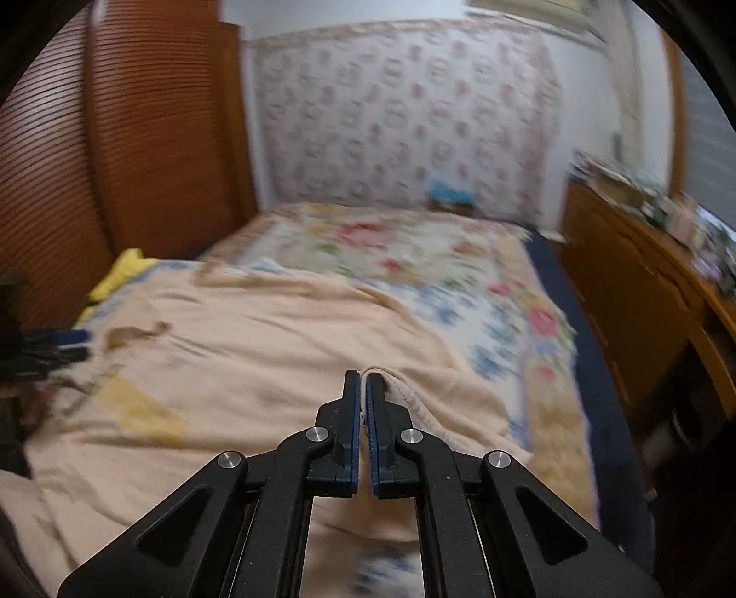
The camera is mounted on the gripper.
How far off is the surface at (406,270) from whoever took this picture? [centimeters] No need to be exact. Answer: 94cm.
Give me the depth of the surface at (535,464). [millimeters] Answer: 379mm.
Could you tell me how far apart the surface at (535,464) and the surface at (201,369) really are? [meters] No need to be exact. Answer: 0.55m.
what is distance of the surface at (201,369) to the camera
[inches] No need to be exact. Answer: 10in.
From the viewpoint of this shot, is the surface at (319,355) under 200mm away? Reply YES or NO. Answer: NO.
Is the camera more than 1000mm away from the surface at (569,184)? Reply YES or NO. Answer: YES.
